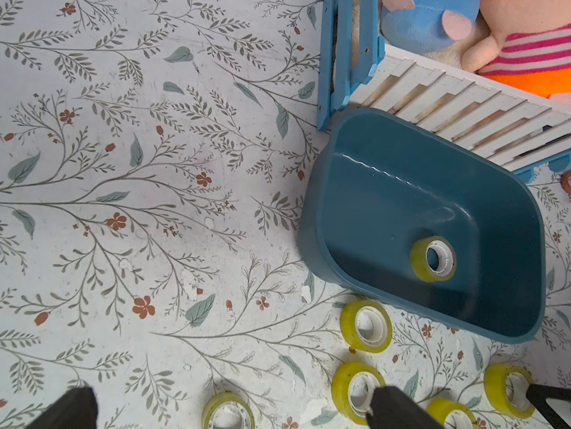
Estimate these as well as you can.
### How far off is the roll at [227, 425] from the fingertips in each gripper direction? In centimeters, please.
1.3 cm to the left, then 17.1 cm down, then 10.2 cm forward

